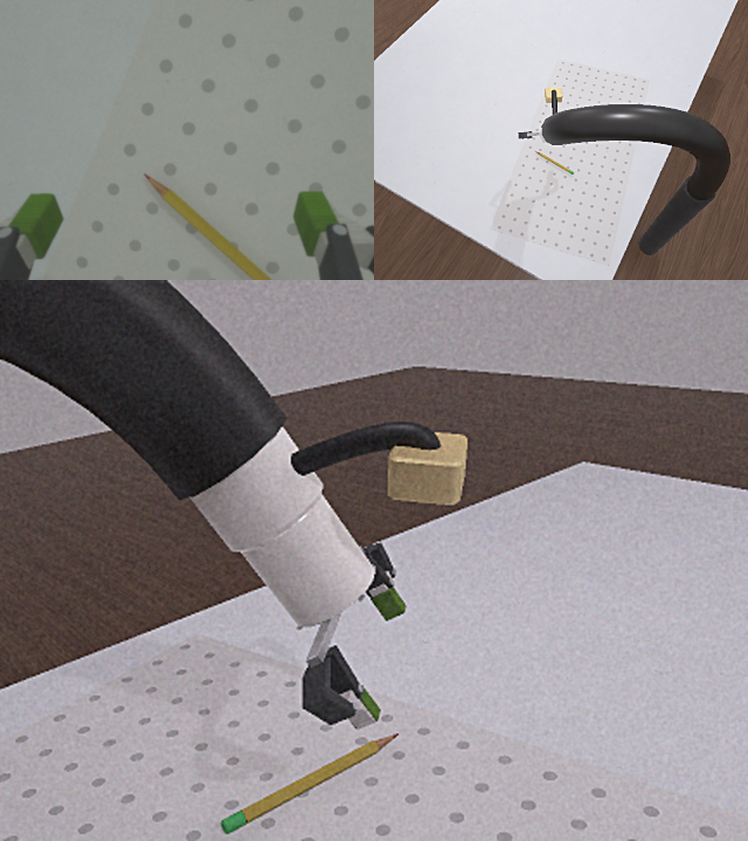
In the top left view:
the pencil at x=223, y=244 depth from viewpoint ... 20.1 cm
camera depth of the surface at x=254, y=1 ... 19.7 cm
the surface at x=205, y=168 camera range ... 20.9 cm
depth of the surface at x=122, y=102 ... 21.6 cm
the surface at x=14, y=193 camera depth ... 23.5 cm
closer to camera (the surface at x=32, y=108 vs the surface at x=362, y=125) ... the surface at x=362, y=125
the pencil at x=223, y=244 → the surface at x=122, y=102 length ... 12.5 cm
